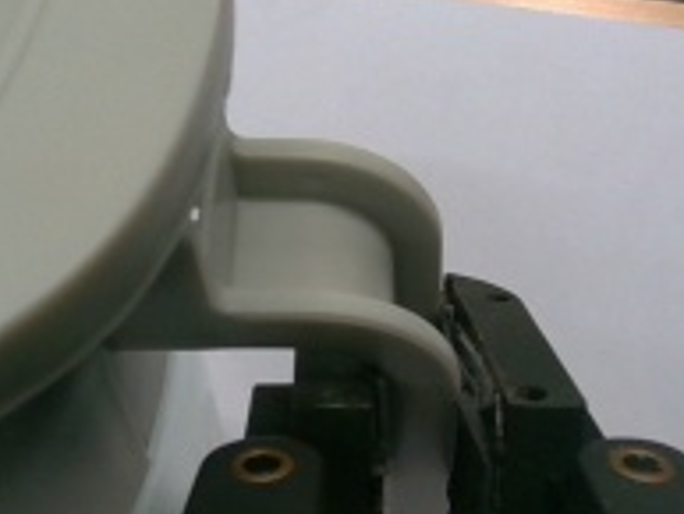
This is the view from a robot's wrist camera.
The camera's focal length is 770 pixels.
### how far is it the point at x=632, y=129 to the point at x=239, y=501
Options: 12.7 centimetres | 29.2 centimetres | 44.3 centimetres | 19.2 centimetres
19.2 centimetres

### camera to the point at x=593, y=331 distance pls
Options: 17.9 centimetres | 25.4 centimetres
17.9 centimetres

### From the point at x=547, y=90, how far is the point at x=593, y=331?
Options: 4.0 centimetres | 8.7 centimetres | 0.8 centimetres | 1.8 centimetres
8.7 centimetres

### Relative to the camera, is the point at x=239, y=501 farther off than the point at x=466, y=104?
Options: Yes | No
No

